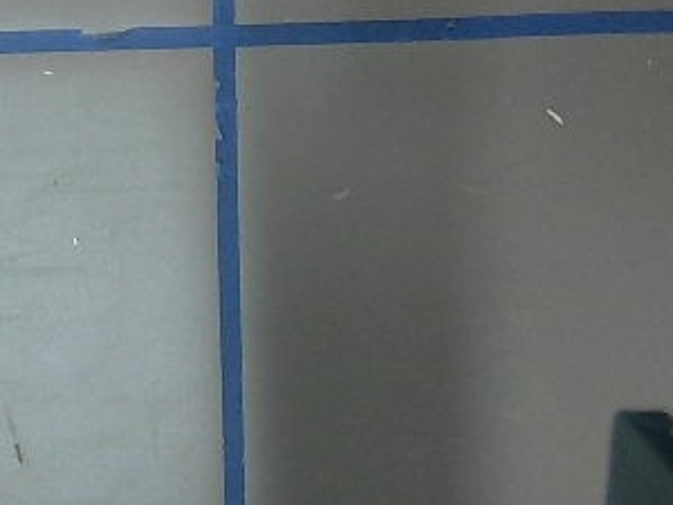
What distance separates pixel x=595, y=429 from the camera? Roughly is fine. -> About 0.51 metres.
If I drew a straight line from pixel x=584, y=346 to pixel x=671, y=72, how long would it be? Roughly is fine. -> About 0.13 metres.
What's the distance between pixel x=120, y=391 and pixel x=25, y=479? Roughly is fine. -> About 0.06 metres.
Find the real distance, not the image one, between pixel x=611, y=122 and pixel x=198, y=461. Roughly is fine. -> About 0.25 metres.
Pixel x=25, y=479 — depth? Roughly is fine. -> About 0.48 metres.
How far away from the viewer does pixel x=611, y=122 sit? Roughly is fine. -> About 0.49 metres.
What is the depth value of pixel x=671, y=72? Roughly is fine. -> About 0.49 metres.
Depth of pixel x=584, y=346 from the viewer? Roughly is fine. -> About 0.50 metres.
